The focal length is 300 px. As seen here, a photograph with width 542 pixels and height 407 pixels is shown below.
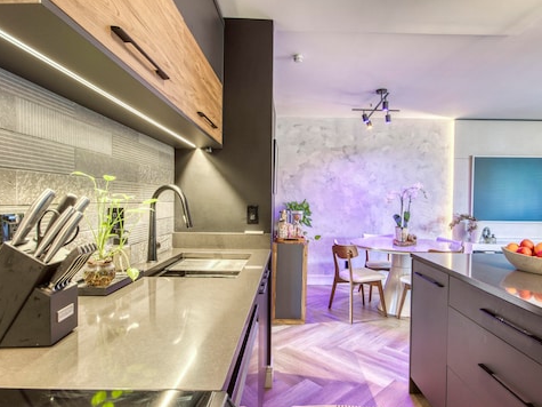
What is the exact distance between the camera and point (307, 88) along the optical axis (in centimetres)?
353

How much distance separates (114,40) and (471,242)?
4.89 m

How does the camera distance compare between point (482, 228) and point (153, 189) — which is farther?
point (482, 228)

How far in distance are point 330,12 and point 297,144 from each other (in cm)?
283

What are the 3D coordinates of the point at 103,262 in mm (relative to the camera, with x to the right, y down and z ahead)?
(-564, 199, 1060)

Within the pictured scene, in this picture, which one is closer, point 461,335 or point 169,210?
point 461,335

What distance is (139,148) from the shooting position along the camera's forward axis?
170 centimetres

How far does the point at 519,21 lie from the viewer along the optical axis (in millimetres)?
2007

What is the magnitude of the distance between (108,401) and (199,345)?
0.70 ft

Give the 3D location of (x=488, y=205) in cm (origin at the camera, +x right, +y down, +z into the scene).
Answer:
(341, 3, 455)

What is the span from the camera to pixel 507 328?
110 centimetres

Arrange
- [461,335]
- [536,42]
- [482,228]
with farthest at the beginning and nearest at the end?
[482,228], [536,42], [461,335]

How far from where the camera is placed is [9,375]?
1.86 ft

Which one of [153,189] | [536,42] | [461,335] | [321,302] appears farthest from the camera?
[321,302]

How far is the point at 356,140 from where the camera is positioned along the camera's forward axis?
4769 mm

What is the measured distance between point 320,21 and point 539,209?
4723 mm

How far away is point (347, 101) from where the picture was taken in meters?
3.93

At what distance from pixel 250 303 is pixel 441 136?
16.0 ft

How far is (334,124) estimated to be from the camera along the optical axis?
4.78 meters

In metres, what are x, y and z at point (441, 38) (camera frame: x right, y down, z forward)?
(1.36, -1.32, 2.35)

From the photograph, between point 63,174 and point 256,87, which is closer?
point 63,174

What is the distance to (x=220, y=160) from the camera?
2.20 meters

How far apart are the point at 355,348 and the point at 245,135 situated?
201 cm
